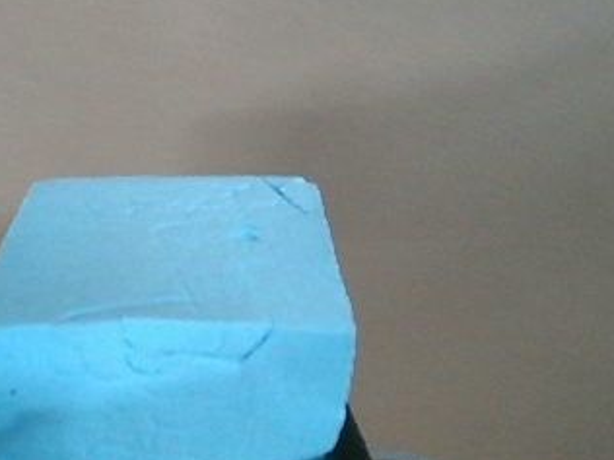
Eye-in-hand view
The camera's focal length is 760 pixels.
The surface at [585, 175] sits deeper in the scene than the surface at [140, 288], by 18 centimeters.
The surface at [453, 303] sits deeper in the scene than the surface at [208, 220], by 15 centimeters.
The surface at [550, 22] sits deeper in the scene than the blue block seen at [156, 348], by 17 centimeters.
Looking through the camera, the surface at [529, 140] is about 30 centimeters away.
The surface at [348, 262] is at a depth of 29 centimeters.
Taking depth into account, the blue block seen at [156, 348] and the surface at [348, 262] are 17 centimeters apart.
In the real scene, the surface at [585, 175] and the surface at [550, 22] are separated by 6 centimeters, point to point.
